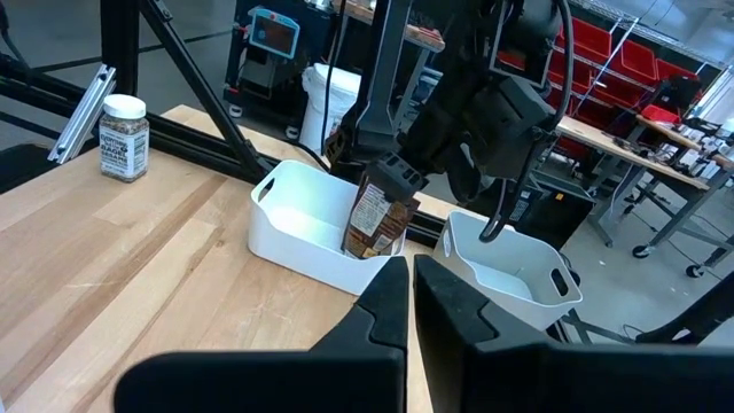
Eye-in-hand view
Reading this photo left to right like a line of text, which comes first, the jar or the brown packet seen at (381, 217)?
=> the jar
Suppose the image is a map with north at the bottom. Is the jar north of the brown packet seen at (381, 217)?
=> no
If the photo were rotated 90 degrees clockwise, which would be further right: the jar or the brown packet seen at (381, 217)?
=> the jar
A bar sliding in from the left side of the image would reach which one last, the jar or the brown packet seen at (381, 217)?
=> the brown packet
